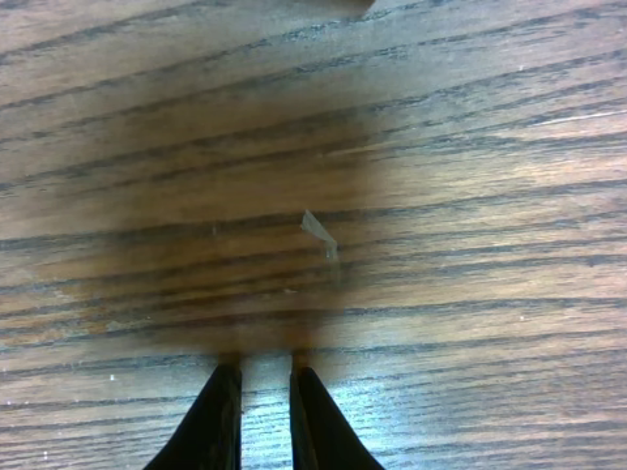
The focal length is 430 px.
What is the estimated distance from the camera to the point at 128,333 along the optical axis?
0.300 ft

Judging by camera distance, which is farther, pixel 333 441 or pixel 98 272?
pixel 98 272

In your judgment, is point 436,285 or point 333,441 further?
point 436,285

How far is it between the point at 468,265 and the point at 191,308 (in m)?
0.060

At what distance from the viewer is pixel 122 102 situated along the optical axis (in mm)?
78

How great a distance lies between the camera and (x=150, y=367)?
0.309 feet

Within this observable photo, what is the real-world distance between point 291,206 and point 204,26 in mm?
37

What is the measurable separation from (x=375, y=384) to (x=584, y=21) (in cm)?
8.4

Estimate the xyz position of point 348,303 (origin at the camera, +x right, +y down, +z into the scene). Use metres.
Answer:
(0.007, 0.015, 0.094)

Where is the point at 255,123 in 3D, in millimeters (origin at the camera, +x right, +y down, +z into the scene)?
(-11, -22, 81)

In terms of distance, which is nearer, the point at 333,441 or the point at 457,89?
the point at 333,441

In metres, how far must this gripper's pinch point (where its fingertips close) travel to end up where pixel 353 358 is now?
0.019

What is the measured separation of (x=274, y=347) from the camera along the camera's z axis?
0.313 ft

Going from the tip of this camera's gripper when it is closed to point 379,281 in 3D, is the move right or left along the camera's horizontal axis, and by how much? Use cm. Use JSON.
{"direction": "right", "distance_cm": 2.2}

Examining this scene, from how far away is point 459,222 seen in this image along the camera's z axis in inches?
3.56

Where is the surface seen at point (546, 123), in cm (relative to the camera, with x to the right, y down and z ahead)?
(4.5, -2.2, 8.6)

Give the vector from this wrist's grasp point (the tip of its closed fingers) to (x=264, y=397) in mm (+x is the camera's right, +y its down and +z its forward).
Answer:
(-3, 4, 4)

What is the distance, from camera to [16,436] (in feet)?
0.317

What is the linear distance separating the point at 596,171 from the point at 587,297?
0.028 meters

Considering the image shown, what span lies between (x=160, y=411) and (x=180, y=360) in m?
0.015

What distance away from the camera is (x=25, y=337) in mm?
90

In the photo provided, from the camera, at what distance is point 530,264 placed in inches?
3.72

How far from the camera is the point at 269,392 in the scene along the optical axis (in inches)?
3.88

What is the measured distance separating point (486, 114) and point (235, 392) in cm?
7.2
